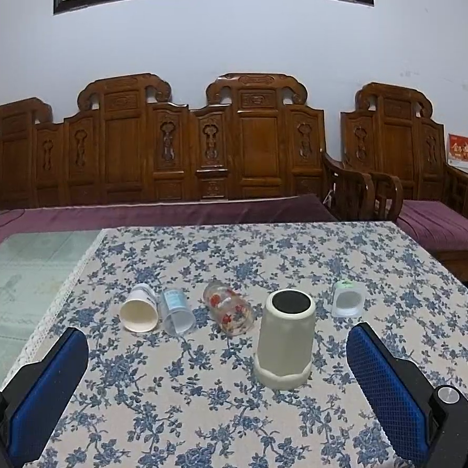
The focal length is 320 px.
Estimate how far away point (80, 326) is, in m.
0.568
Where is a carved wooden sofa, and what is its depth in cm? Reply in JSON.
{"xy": [167, 149], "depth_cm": 161.5}
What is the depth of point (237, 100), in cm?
155.8
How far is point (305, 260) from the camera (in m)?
0.797
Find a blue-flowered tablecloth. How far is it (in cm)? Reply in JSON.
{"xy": [219, 432], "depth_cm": 37.0}
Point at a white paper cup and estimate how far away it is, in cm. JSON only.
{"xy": [140, 310], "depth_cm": 55.7}
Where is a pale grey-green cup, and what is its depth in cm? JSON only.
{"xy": [285, 341], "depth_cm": 40.2}
